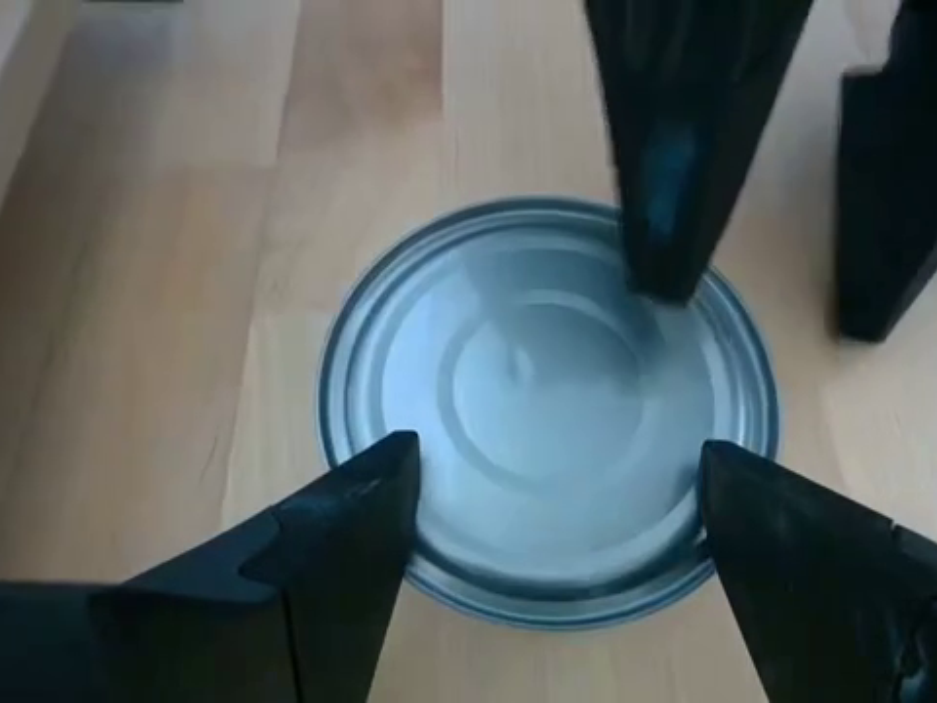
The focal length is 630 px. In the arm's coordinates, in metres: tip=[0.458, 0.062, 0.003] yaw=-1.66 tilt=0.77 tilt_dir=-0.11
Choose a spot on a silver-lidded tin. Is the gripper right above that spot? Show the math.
Silver-lidded tin: pixel (551, 399)
Spot straight below the gripper: (558, 470)
Error right in the picture: about -0.001 m
Error up in the picture: about 0.011 m
Picture right, in the arm's axes = (cos(yaw), sin(yaw)) = (cos(-1.66), sin(-1.66)) = (-0.089, -0.996)
Picture up, in the arm's axes = (-sin(yaw), cos(yaw)) = (0.996, -0.089)
Move = error right * picture right + error up * picture up = -0.001 * (-0.089, -0.996) + 0.011 * (0.996, -0.089) = (0.011, 0.000) m
Goal = tip + move = (0.458, 0.062) + (0.011, 0.000) = (0.469, 0.062) m
Distance to move = sqrt(0.011^2 + 0.000^2) = 0.011 m
Lined up (within 0.02 m)? 0.011 < 0.02, so yes
